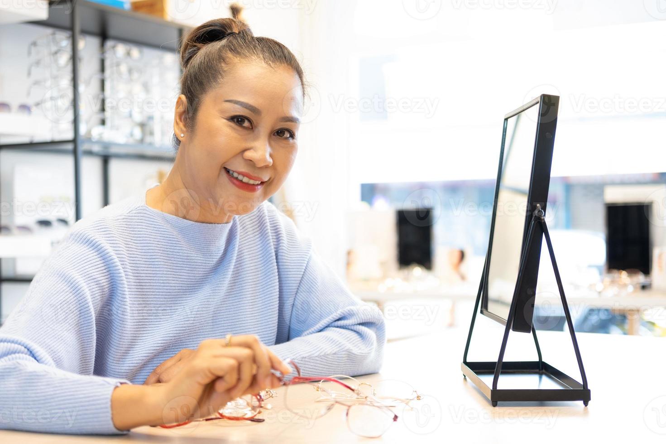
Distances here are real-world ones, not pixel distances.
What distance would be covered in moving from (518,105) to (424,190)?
2.30ft

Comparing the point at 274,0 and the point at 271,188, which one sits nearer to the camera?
the point at 271,188

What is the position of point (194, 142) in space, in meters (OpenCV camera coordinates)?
(-0.22, -0.13, 1.03)

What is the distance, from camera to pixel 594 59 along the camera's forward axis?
3121mm

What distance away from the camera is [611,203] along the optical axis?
284cm

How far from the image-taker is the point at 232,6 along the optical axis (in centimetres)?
136

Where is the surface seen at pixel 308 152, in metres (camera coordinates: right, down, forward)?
(-0.15, -0.41, 3.78)

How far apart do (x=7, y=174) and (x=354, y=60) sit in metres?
2.03

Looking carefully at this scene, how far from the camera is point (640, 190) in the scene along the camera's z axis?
2.81 metres

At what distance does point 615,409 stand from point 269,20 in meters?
3.17

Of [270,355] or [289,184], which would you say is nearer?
[270,355]

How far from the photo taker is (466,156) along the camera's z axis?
11.3 ft

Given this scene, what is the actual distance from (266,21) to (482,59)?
121 centimetres

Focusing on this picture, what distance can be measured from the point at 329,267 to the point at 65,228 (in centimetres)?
161

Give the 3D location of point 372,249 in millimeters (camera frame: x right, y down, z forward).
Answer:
(200, 139, 3227)

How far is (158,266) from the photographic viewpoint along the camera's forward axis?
1.01m

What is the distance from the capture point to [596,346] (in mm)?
1289

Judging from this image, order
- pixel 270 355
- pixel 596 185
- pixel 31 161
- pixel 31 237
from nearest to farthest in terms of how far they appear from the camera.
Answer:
pixel 270 355 → pixel 31 237 → pixel 31 161 → pixel 596 185

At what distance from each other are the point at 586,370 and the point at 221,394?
0.67m

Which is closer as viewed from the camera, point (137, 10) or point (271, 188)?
point (271, 188)

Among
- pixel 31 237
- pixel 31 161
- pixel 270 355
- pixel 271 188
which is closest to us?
pixel 270 355

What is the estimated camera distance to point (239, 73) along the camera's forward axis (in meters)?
1.00

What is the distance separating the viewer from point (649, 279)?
8.93 feet
